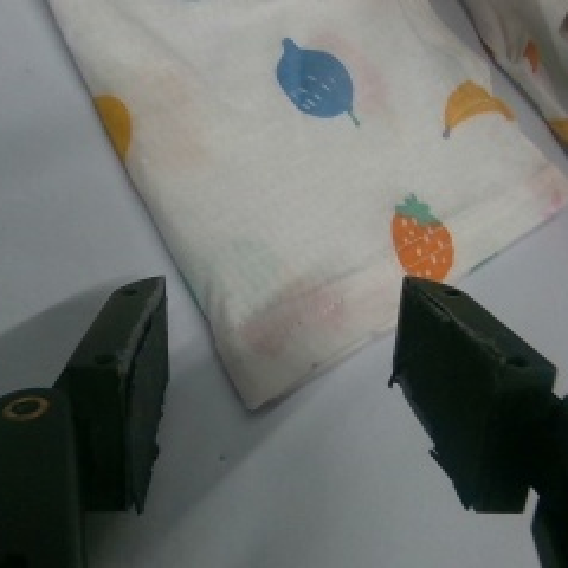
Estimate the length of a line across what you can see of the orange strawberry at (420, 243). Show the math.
Actual size ≈ 2.4 cm
Opposite edges: (396, 216), (448, 274)
Size in pixels = √((448 - 396)² + (274 - 216)²) = 78 px
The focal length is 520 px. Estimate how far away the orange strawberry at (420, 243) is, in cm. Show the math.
Depth = focal length · actual size / size in pixels = 520 · 2.4 / 78 = 16.0 cm
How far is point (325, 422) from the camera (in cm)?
12.4
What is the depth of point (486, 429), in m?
0.069
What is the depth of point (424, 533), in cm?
12.5
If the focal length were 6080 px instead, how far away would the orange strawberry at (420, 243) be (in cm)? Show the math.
Depth = focal length · actual size / size in pixels = 6080 · 2.4 / 78 = 187.1 cm
